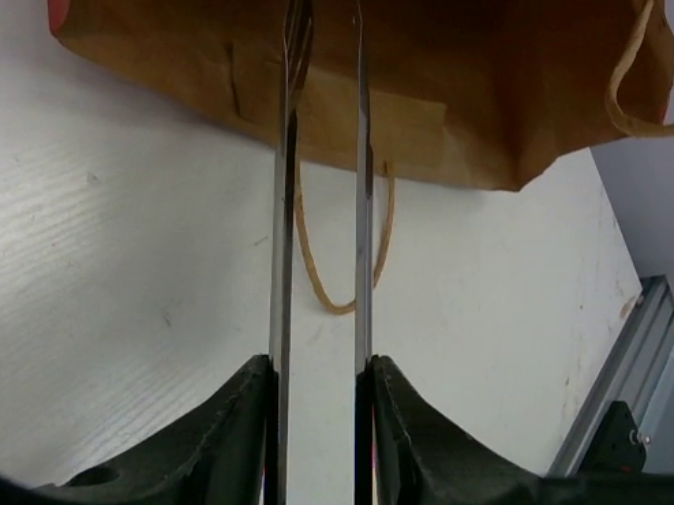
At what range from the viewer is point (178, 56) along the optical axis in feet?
0.806

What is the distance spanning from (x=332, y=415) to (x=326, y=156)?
0.143 m

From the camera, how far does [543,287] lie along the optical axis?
1.452ft

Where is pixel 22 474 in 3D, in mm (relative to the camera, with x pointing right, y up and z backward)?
(-114, -80, -192)

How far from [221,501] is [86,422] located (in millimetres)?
157

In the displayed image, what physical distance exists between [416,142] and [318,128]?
0.074 meters

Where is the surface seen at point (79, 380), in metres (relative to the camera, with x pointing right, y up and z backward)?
(-0.101, -0.050, -0.209)

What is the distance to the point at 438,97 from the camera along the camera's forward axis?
351 mm

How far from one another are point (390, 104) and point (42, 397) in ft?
0.787

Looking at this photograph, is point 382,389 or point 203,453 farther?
point 382,389

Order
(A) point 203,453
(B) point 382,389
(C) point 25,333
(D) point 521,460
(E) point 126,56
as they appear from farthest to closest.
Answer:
(D) point 521,460
(E) point 126,56
(C) point 25,333
(B) point 382,389
(A) point 203,453

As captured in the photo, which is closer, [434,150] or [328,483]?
[328,483]

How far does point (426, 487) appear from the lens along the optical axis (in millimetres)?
62

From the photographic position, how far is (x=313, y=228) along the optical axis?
0.970 ft

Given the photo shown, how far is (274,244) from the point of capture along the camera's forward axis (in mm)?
277

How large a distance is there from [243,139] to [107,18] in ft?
0.259

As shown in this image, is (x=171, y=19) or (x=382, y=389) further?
(x=171, y=19)

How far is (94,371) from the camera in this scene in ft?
0.699

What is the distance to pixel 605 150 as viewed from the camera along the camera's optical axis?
1.901ft

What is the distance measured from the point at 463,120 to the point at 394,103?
0.185ft

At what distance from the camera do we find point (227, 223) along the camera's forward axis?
0.262 meters

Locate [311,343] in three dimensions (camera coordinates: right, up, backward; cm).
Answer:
(-1.3, -4.8, -28.2)

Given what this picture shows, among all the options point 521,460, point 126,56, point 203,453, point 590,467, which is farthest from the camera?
point 590,467
